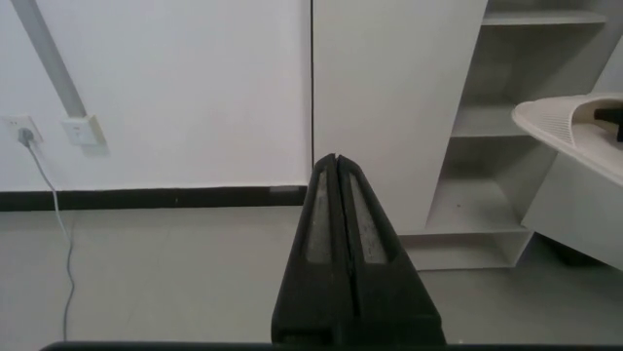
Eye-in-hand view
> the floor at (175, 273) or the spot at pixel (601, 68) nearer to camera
spot at pixel (601, 68)
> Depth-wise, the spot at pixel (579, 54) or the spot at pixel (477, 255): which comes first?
spot at pixel (579, 54)
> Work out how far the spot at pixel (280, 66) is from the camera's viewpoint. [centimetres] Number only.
63.6
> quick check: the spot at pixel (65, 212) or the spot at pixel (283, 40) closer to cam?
spot at pixel (283, 40)
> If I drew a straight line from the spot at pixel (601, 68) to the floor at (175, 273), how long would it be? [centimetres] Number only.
81.2
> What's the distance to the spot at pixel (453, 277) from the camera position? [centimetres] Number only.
67.7
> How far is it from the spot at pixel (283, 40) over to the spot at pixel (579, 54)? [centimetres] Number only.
48.5
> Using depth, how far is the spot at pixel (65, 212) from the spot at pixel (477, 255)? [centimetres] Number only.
99.5
